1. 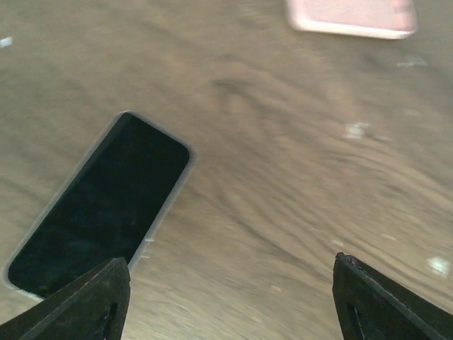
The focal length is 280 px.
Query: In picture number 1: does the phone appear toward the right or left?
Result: Left.
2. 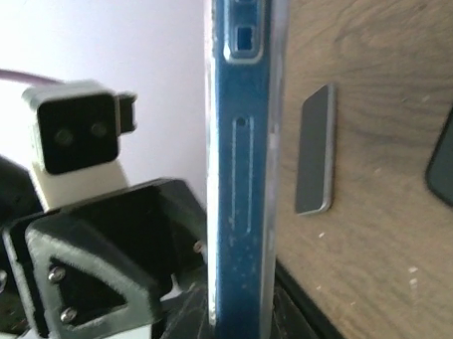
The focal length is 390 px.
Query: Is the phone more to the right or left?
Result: Right.
